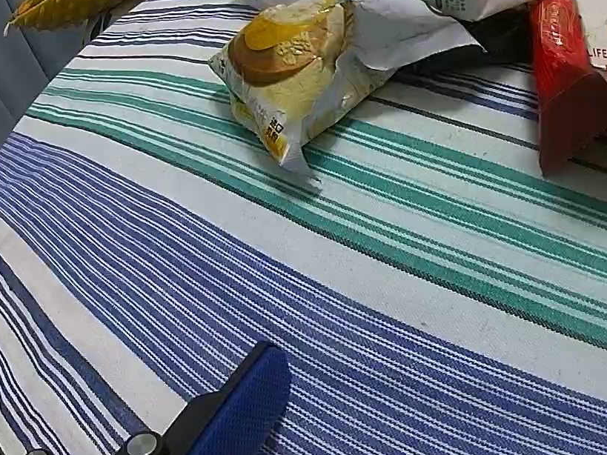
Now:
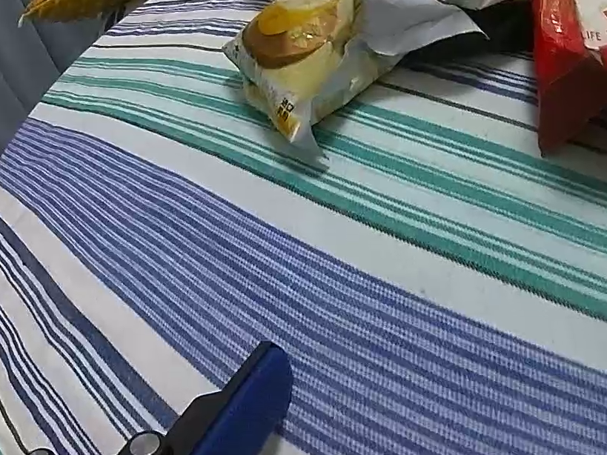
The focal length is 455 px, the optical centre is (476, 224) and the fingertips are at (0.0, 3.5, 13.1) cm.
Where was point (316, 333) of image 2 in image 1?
[312, 368]
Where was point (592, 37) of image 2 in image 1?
[599, 55]
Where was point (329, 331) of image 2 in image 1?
[325, 365]
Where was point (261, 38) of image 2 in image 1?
[248, 53]
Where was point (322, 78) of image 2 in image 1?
[313, 96]
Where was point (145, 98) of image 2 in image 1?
[131, 113]
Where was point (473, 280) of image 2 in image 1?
[475, 311]
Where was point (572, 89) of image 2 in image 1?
[574, 105]
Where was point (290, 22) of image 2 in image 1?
[278, 37]
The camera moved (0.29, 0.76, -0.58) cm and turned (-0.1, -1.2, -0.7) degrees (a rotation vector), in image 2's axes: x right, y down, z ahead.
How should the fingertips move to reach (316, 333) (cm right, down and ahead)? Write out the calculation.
Match in image 1: (312, 368)
Lens distortion: too large to triangulate
Depth by eye ~ 11.9 cm
Right of the camera ~ -4.5 cm
Down from the camera ~ 3.1 cm
From the fingertips = (right, down, depth) - fingertips = (-4.5, 3.1, 11.9) - (0.0, 3.5, 13.1) = (-4.5, -0.4, -1.2) cm
Is that point where the fingertips would close? maybe
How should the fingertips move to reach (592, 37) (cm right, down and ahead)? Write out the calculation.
Match in image 1: (599, 55)
Lens distortion: large, but it has little effect on this depth
With the camera's turn undone = (599, 55) rotated by (0.1, 1.2, 0.7) degrees = (611, 55)
Disparity in x = 611 - 592 = 19 px
Pixels from centre = 611 - 476 = 135 px
Depth = (focal length * move right - pixels from centre * move ahead) / disparity = (455 * 0.29 - 135 * (-0.58)) / 19 = (131.95 - (-78.3)) / 19 = 210.25 / 19 = 11.1 cm
Right of the camera ~ 3.1 cm
Down from the camera ~ -5.0 cm
From the fingertips = (right, down, depth) - fingertips = (3.1, -5.0, 11.1) - (0.0, 3.5, 13.1) = (3.1, -8.5, -2.0) cm
Is that point where the fingertips would close? no
